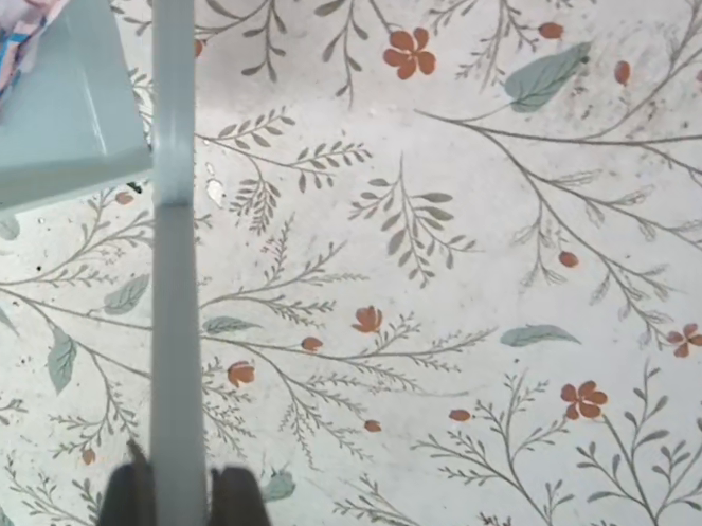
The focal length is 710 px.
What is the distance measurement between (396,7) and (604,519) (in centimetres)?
24.0

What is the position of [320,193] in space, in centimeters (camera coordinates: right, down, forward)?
(-1.3, -2.6, 28.0)

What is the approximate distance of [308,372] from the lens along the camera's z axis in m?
0.316

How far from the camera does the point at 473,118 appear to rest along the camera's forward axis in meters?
0.276

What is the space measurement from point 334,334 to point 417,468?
7.4 centimetres

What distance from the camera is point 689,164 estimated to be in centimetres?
30.0

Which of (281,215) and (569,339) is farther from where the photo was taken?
(569,339)

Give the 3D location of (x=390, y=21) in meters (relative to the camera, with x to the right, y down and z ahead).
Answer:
(0.013, -0.081, 0.253)

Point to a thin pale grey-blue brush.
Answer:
[174, 147]

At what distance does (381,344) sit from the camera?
0.316m

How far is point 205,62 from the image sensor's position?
24.7 centimetres

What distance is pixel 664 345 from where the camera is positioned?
1.107 feet

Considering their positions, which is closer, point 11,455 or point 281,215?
point 281,215

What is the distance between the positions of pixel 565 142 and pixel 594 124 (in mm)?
12

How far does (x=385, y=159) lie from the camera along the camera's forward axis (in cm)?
27.8

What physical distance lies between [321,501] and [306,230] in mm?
126

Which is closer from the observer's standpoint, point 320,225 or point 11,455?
point 320,225

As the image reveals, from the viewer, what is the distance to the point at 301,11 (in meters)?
0.245
